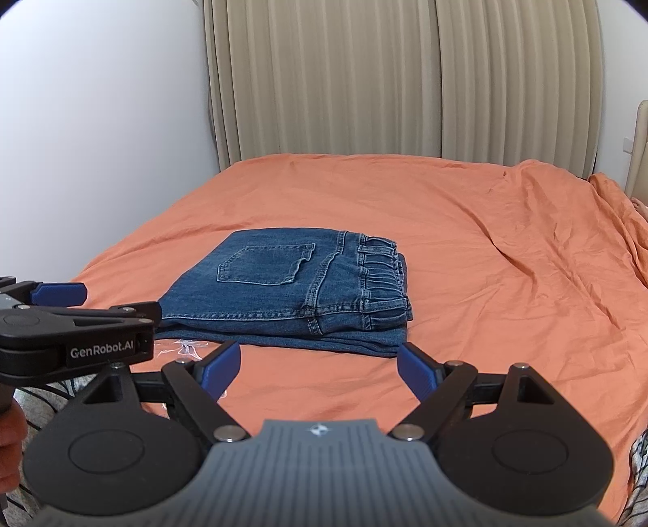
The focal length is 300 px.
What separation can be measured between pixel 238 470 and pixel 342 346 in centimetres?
28.0

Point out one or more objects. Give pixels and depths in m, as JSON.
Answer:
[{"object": "bedspread", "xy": [527, 264], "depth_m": 0.445}]

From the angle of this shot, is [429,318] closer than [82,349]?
No

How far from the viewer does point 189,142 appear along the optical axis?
1.352 m

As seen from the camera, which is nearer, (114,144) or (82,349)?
(82,349)

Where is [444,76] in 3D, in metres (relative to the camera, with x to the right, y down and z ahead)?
(0.688, -1.092, 1.280)

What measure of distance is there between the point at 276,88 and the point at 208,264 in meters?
1.376

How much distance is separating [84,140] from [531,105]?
7.641ft

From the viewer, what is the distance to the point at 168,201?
1.283m

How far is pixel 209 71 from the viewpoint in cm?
133.5

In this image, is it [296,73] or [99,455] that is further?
[296,73]

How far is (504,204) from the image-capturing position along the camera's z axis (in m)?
0.701

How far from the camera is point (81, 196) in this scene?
810 millimetres

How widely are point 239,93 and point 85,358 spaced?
1743 millimetres

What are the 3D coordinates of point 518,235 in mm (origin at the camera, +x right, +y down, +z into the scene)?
(439, -83, 549)

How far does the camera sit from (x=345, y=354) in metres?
0.312

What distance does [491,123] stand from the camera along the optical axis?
141.2 cm

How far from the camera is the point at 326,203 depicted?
708 mm
